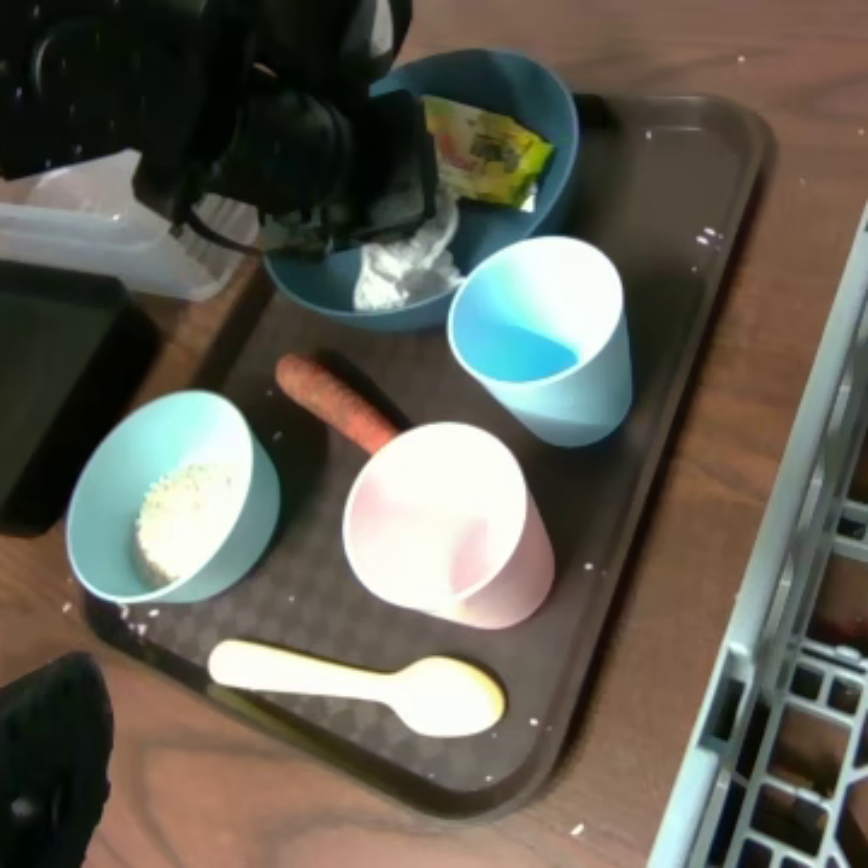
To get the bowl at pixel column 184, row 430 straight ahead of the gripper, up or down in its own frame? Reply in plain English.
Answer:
To aim directly at the bowl at pixel column 184, row 430, the end effector must shift, in its own frame, down.
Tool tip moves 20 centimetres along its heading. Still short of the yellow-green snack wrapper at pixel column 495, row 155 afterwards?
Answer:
Yes.
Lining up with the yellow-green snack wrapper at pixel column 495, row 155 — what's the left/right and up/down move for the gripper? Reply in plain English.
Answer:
Move 0.6 centimetres right and 2.8 centimetres up to align with the yellow-green snack wrapper at pixel column 495, row 155.
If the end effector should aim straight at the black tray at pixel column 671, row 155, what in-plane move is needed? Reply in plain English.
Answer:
10.9 centimetres right and 2.8 centimetres up in the gripper frame.
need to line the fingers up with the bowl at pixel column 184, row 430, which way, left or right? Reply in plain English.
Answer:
It's left for the bowl at pixel column 184, row 430.
